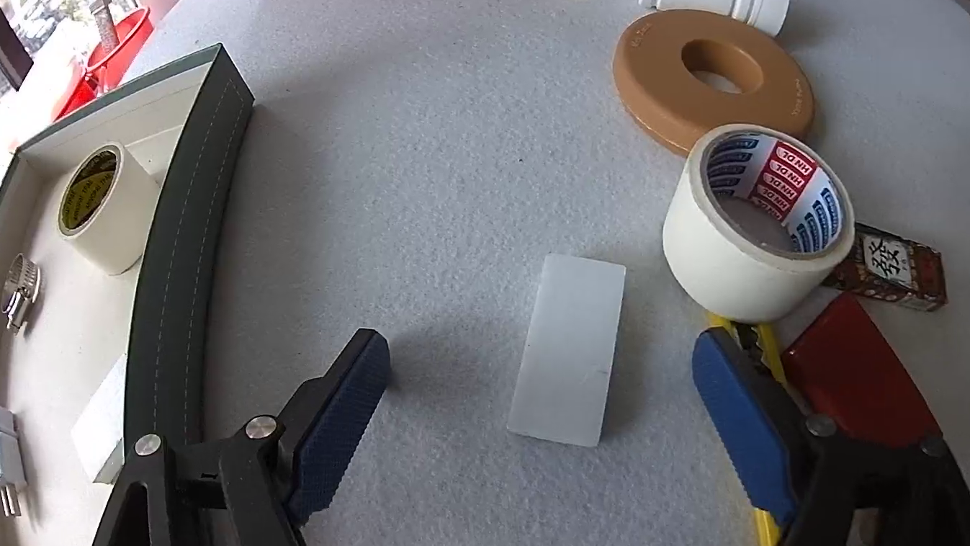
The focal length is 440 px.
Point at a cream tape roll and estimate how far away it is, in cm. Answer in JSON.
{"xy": [760, 219], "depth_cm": 13.4}
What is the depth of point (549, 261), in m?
0.128
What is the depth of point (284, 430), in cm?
6.7
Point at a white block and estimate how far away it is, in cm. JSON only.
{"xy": [569, 352], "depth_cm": 11.5}
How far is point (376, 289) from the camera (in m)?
0.125
